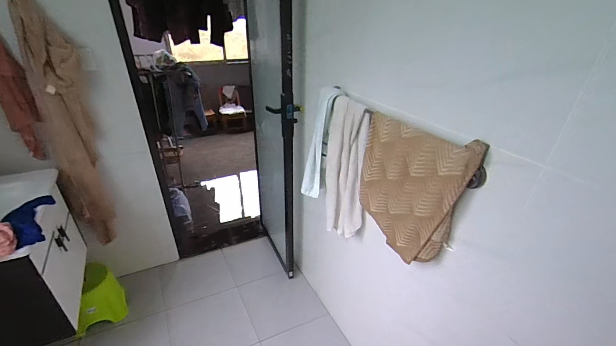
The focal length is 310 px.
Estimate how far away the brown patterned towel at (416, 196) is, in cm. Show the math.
Opposite edges: (440, 137), (404, 263)
Real size ≈ 34.4 cm
Size in the image = √((440 - 404)² + (263 - 137)²) = 131 px
Distance = focal length · real size / size in the image = 310 · 34.4 / 131 = 81.4 cm
